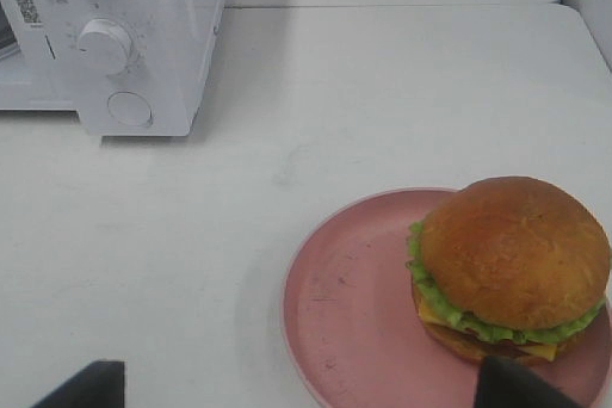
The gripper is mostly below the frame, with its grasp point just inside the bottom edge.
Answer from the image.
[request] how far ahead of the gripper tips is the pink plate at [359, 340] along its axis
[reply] roughly 24.6 cm
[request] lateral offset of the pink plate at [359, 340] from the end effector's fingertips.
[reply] right 4.5 cm
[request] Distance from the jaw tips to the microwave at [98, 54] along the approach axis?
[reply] roughly 36.7 cm
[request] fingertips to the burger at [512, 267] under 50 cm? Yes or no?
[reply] yes
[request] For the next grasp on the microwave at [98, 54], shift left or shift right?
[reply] left
